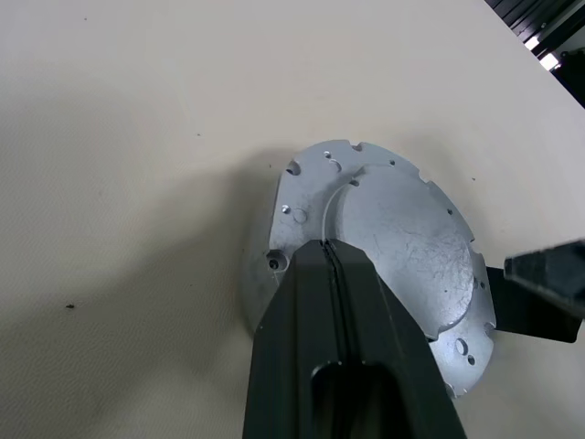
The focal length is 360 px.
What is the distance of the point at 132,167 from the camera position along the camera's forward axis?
0.399 feet

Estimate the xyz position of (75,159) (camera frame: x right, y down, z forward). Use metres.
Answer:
(-0.069, -0.019, 0.113)

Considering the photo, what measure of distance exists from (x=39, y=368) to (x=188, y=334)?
38mm

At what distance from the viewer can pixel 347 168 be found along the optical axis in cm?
12.7

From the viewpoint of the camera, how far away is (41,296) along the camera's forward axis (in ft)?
0.309

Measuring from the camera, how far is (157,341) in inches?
4.10

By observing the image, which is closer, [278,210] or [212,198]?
[278,210]

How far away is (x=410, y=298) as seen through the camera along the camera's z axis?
0.363 feet

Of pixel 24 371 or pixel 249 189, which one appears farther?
pixel 249 189

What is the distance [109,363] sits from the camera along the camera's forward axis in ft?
0.318

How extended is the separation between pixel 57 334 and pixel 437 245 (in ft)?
0.384

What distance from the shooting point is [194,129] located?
0.141 metres

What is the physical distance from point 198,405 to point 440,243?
3.61 inches

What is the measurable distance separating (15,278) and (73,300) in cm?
1.5

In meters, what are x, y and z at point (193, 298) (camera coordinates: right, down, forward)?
(-0.032, 0.025, 0.115)

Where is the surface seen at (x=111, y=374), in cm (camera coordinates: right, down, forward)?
(-4.9, 4.2, 9.6)

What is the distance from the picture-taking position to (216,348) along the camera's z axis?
111 mm

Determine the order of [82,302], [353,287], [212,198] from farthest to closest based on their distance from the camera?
[212,198], [82,302], [353,287]

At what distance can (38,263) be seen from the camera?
9.7 cm

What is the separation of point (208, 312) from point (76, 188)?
0.184 ft

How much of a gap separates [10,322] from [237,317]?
6.1 centimetres

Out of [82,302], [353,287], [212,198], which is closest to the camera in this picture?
[353,287]
